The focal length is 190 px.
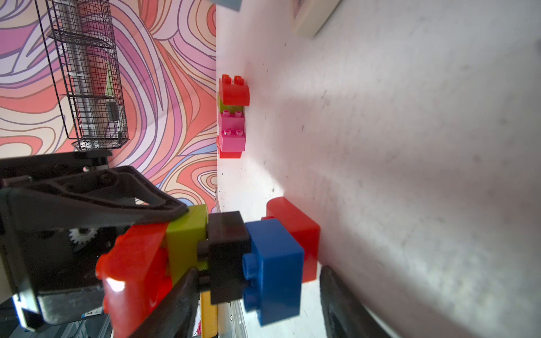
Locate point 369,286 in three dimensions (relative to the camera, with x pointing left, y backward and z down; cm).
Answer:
(-4.2, -7.5, 4.3)

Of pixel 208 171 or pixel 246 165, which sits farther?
pixel 208 171

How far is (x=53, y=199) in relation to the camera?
104mm

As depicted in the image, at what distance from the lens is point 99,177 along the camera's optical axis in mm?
133

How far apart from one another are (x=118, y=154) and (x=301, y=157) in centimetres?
72.2

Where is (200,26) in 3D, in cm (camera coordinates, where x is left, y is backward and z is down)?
(19.7, -60.4, -42.5)

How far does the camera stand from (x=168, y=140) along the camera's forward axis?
2.194ft

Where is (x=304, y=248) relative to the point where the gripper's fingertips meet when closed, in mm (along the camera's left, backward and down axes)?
(-22, -6, -11)

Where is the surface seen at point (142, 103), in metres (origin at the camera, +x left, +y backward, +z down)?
(0.389, -0.616, -0.199)

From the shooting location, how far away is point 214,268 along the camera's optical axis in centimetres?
8.4

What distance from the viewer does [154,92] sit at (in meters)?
0.618

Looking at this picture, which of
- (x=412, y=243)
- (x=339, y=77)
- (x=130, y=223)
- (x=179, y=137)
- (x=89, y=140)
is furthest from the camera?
(x=179, y=137)

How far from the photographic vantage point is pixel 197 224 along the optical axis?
4.01 inches

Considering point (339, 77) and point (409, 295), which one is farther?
point (339, 77)

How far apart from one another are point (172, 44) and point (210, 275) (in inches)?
27.81

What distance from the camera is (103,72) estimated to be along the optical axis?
54.1cm

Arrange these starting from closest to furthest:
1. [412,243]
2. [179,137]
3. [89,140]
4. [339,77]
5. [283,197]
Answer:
1. [412,243]
2. [339,77]
3. [283,197]
4. [89,140]
5. [179,137]

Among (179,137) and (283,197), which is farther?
(179,137)

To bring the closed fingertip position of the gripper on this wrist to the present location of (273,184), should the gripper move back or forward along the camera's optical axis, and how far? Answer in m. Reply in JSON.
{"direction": "forward", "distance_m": 0.074}

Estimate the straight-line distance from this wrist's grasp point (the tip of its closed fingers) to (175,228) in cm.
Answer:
5.0

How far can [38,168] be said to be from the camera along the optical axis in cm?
12.3

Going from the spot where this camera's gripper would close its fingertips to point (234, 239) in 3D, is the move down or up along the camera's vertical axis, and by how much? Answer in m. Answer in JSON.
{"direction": "up", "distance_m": 0.021}

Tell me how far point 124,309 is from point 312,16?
14.2cm

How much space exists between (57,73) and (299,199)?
760 millimetres

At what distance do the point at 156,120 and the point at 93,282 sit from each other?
621 millimetres

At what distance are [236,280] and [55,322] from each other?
0.447 feet

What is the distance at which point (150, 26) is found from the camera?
569mm
